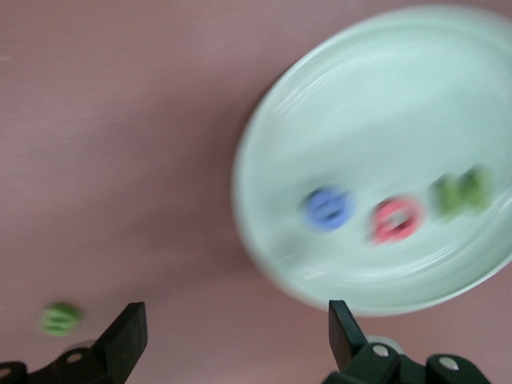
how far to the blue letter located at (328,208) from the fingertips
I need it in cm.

roughly 9.5 centimetres

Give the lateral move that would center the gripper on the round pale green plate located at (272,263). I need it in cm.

right 2.1 centimetres

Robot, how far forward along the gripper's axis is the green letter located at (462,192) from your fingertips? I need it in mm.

roughly 54 millimetres

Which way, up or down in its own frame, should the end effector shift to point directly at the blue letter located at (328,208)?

up

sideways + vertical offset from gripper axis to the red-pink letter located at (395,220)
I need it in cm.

right 11.1 centimetres, then up 3.3 centimetres

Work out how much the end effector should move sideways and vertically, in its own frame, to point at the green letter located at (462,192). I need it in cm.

right 15.3 centimetres, then up 5.4 centimetres

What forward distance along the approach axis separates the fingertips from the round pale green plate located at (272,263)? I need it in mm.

roughly 53 millimetres

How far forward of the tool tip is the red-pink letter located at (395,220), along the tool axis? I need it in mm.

roughly 62 millimetres

